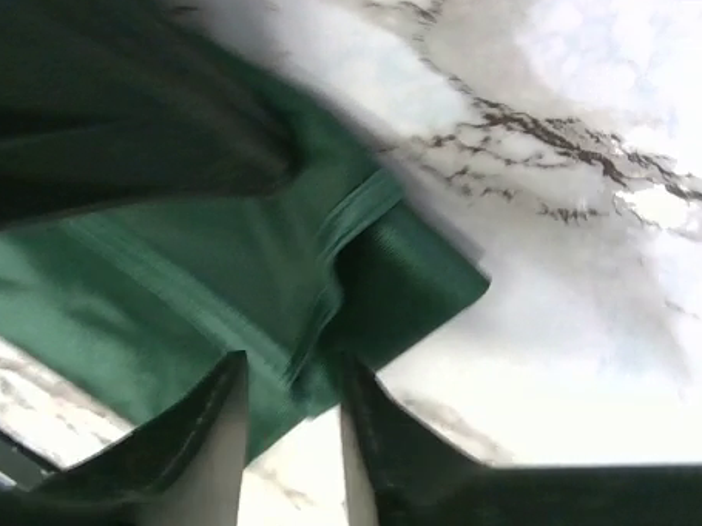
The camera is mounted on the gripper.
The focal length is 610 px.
1. Give me the range from the camera to the point at <611, 398>. Measure in millimetres.
About 162 mm
2. Give me the range from the camera to the point at <667, 188>. Measure in millimetres.
About 124 mm
3. Give me the range from the camera to the point at <204, 195>. Measure in millimetres.
About 133 mm
4. Give me the range from the camera to the point at <247, 326>. Measure in millimetres.
About 180 mm
5. Give me the range from the camera to the point at <204, 424>. Measure in millimetres.
About 95 mm
